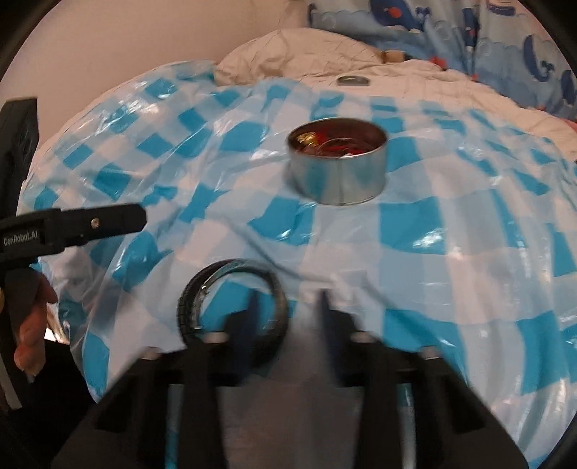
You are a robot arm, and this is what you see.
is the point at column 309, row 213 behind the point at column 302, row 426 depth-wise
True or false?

true

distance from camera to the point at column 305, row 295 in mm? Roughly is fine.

Approximately 135 mm.

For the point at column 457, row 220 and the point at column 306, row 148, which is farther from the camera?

The point at column 306, row 148 is further.

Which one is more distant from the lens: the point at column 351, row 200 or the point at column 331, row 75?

That's the point at column 331, row 75.

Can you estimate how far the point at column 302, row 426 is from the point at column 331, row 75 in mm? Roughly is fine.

Around 879 mm, point to point.

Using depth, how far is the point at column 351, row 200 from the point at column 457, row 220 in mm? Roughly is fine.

Roughly 96 mm.

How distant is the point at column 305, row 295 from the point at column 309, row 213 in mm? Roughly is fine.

I get 80 mm.

